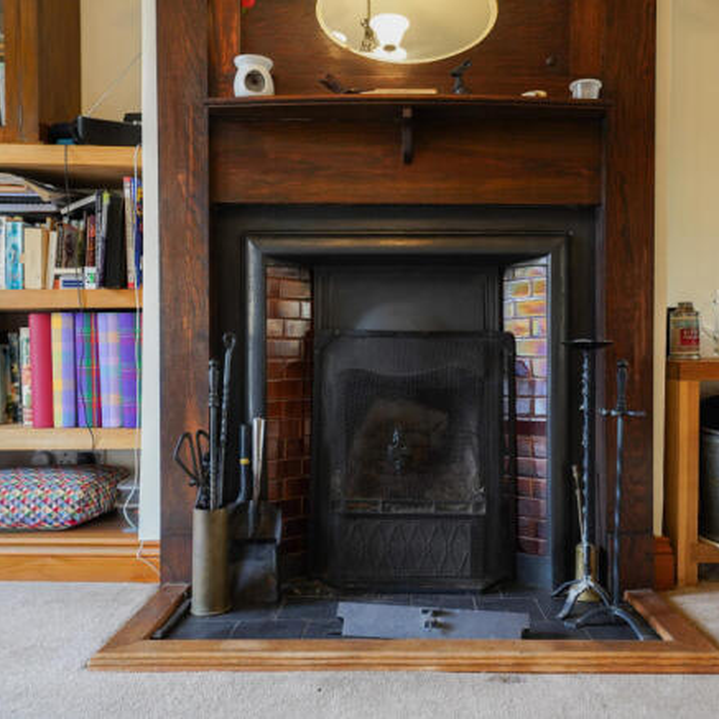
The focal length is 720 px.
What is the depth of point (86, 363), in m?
2.09
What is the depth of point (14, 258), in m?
2.03
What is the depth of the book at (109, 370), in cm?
203.0
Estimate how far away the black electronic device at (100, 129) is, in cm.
209.0
